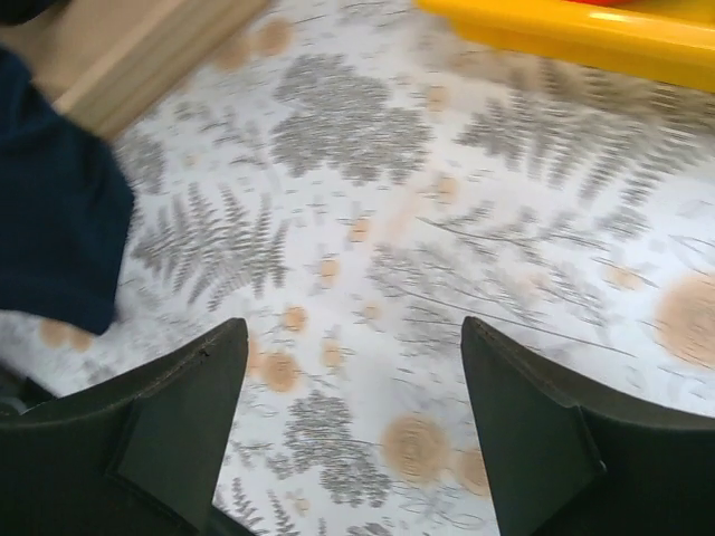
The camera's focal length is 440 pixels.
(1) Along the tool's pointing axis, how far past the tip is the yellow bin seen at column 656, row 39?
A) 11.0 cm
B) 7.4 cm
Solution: A
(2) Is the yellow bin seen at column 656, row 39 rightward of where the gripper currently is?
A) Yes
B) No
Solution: A
